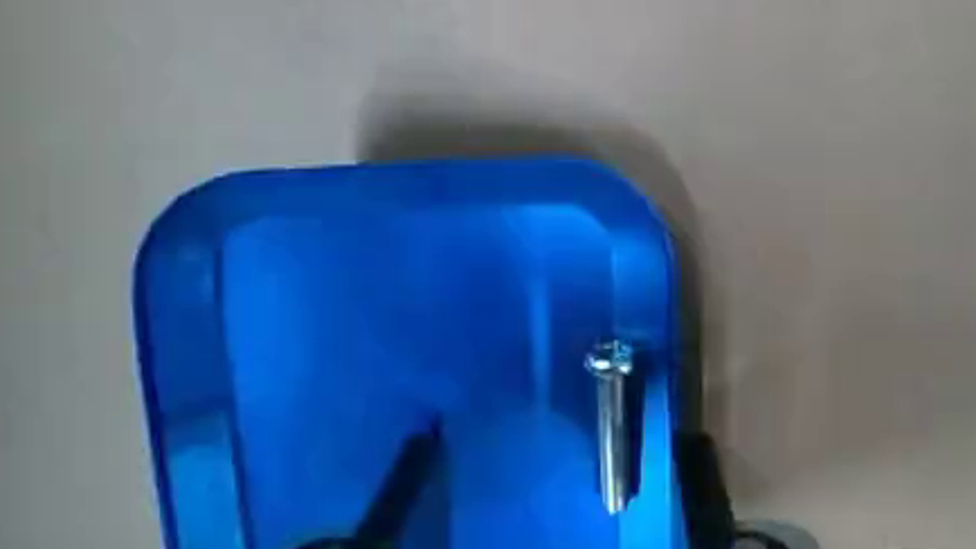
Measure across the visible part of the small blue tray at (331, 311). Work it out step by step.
Physical span ≈ 8.8 cm
Opposite edges: (152, 442), (673, 422)
Apparent span = √((673 − 152)² + (442 − 422)²) = 521 px
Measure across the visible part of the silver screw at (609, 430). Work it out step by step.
Physical span ≈ 3.1 cm
Opposite edges: (609, 340), (609, 511)
Apparent span = 511 − 340 = 171 px
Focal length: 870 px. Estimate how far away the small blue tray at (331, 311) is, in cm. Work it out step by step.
Distance = focal length × physical span / apparent span = 870 × 8.8 / 521 = 14.7 cm
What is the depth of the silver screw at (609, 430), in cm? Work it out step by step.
Distance = focal length × physical span / apparent span = 870 × 3.1 / 171 = 15.8 cm
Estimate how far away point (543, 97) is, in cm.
15.5
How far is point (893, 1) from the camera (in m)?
0.136
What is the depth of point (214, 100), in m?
0.173
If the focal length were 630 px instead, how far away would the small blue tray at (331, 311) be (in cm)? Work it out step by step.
Distance = focal length × physical span / apparent span = 630 × 8.8 / 521 = 10.6 cm
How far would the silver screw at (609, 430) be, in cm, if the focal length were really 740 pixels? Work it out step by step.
Distance = focal length × physical span / apparent span = 740 × 3.1 / 171 = 13.4 cm
